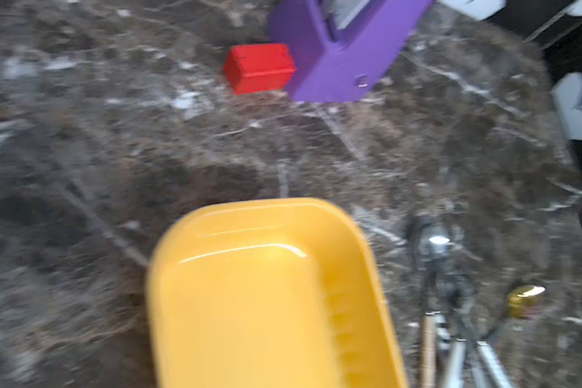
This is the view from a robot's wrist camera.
**Question:** From this vantage point, how far off is the purple stand @ x=341, y=58 in centimeters? Use a full sentence.
**Answer:** Along the camera's viewing axis, the purple stand @ x=341, y=58 is 35.2 cm out.

**Question:** The red block @ x=258, y=67, length end to end in centimeters? Use a full sentence.
**Answer:** Taking its longest dimension, the red block @ x=258, y=67 measures about 6.4 cm.

